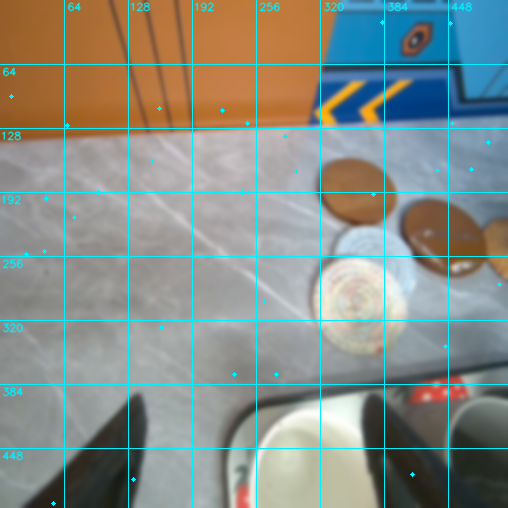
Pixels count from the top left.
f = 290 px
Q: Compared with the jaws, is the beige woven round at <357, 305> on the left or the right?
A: Right
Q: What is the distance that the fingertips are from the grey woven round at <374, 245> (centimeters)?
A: 32.0 centimetres
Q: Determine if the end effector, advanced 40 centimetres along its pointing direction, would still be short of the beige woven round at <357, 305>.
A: No
